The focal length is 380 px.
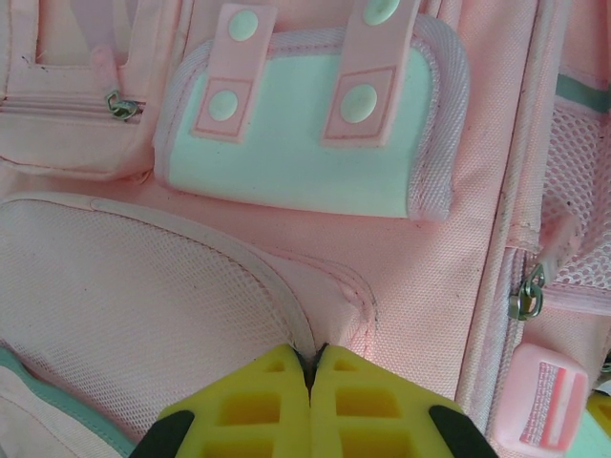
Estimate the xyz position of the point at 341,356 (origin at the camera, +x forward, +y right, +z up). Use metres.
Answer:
(0.084, 0.008, -0.029)

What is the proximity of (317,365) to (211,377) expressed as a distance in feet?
0.125

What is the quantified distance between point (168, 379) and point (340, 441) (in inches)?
2.79

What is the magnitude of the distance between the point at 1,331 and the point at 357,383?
14.1 centimetres

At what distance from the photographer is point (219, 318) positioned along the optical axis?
0.101 metres

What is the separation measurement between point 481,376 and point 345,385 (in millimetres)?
75

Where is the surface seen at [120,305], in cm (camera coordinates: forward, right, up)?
(11.6, -5.8, -2.4)

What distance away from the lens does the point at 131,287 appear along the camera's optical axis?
0.114 metres

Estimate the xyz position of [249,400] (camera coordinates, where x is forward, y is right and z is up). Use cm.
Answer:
(7.1, -1.1, -3.3)

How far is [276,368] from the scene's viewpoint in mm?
80

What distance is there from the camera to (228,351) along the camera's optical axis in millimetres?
100

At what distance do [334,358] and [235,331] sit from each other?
30mm

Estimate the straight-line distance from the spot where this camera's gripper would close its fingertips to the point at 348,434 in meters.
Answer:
0.037

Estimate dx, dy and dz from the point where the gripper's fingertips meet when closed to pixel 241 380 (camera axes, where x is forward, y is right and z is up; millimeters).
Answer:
(-20, -15, 5)

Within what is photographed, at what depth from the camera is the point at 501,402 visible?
12.2 cm

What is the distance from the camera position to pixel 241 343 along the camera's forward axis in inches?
3.88

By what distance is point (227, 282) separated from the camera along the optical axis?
0.101 meters

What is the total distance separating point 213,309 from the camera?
102mm

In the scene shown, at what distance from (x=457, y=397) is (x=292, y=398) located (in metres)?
0.081

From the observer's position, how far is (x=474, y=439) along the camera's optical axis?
5.4cm
